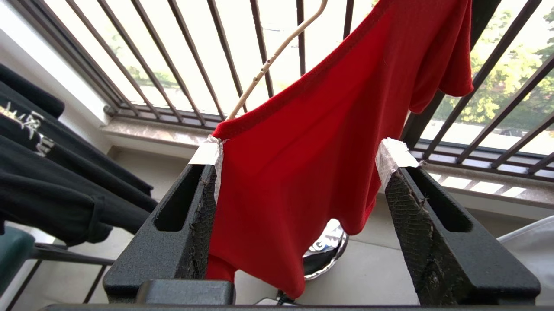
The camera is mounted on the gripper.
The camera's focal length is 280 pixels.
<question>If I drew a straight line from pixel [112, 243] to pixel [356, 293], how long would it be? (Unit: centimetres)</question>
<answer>121.8 centimetres</answer>
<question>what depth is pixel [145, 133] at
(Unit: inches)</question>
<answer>59.1 inches</answer>
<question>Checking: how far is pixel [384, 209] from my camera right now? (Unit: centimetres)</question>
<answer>133.7 centimetres</answer>
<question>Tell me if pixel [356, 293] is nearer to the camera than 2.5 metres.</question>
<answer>Yes</answer>
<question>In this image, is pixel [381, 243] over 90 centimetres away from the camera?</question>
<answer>Yes</answer>
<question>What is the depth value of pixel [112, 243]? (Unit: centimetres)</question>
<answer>140.3 centimetres</answer>
